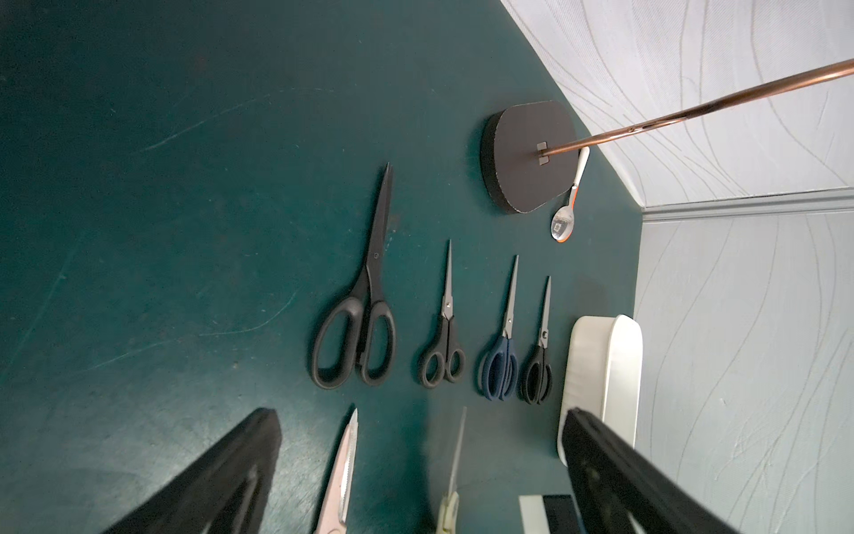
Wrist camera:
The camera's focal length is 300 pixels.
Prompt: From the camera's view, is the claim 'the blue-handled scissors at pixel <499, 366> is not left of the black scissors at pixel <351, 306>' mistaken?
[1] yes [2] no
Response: 2

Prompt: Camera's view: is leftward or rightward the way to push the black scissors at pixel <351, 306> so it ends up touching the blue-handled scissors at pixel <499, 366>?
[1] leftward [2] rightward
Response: 2

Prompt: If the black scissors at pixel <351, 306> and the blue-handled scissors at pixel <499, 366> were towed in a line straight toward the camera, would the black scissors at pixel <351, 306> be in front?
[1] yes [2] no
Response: 1

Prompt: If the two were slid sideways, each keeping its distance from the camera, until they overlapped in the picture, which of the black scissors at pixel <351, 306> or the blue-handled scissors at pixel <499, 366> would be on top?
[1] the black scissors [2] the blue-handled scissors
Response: 1

